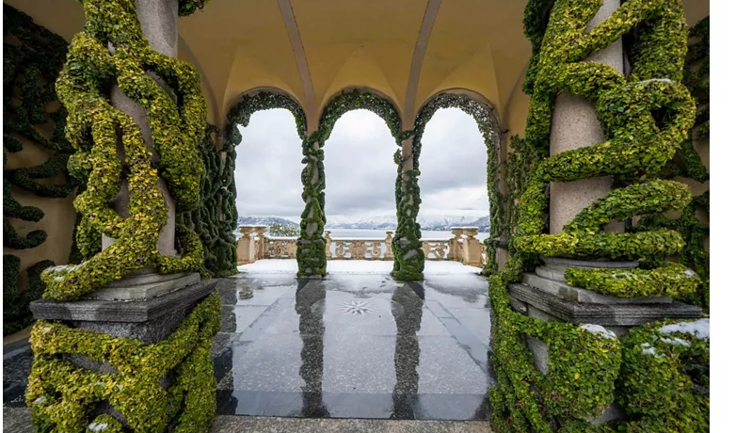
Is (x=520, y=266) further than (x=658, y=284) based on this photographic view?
Yes

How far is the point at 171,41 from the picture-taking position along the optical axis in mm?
2247

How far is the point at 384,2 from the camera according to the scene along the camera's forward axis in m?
6.26

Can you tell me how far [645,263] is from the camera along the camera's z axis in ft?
6.95

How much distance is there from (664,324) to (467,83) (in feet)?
26.8

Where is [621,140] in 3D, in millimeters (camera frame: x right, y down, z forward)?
(1711, -513, 1820)

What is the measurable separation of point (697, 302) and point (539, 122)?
312cm

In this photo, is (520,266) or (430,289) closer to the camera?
(520,266)

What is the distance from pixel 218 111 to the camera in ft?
25.8

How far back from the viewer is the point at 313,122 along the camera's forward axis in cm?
830

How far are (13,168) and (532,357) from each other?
276 inches

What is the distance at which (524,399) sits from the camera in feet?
6.22

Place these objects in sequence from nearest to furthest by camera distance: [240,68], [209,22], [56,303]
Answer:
1. [56,303]
2. [209,22]
3. [240,68]

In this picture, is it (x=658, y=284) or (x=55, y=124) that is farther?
(x=55, y=124)

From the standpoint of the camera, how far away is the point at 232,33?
6.58 m

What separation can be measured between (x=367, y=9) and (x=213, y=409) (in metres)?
8.18

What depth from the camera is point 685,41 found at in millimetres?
1968

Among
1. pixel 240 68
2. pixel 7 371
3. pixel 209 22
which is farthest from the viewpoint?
pixel 240 68

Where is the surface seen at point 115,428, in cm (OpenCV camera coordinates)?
(-163, 136, 152)

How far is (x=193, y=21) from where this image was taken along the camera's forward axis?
20.1 ft

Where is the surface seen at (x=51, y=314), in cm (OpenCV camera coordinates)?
(-223, 69, 165)

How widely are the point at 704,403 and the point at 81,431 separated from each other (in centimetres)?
380

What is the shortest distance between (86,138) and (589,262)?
153 inches
